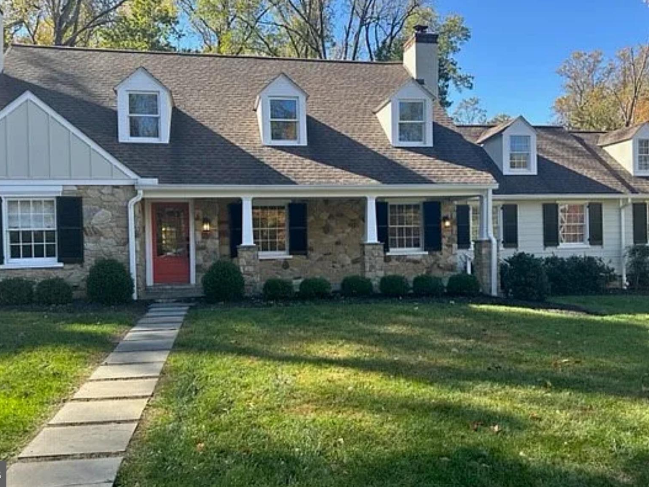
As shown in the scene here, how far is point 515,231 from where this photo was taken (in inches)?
660

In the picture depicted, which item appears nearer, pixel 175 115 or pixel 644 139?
pixel 175 115

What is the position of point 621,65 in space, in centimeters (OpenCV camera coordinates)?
(1773, -1062, 3388)

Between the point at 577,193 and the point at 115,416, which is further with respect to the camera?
the point at 577,193

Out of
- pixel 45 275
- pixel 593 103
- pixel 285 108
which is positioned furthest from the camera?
pixel 593 103

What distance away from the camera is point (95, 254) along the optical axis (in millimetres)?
11942

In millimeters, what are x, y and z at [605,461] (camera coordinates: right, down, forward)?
(1858, 1440, 3749)

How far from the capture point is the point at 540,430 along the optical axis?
4259 millimetres

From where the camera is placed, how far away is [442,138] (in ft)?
49.6

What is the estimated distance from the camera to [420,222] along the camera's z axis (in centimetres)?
1495

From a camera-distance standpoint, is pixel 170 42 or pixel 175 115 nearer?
pixel 175 115

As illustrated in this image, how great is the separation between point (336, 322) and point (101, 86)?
9497 millimetres

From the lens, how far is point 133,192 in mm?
12024

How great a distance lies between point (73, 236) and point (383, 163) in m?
7.23

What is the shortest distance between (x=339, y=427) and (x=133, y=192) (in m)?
9.16

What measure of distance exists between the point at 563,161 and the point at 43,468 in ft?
59.1

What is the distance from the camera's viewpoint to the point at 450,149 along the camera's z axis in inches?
582

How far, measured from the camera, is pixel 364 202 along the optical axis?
13.7 metres

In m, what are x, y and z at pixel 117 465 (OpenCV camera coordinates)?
(-1.33, 1.43, 3.64)

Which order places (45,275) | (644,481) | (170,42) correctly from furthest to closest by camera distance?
1. (170,42)
2. (45,275)
3. (644,481)

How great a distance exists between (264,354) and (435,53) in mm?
12884

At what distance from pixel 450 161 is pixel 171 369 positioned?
10.2m

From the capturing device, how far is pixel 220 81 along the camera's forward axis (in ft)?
51.4
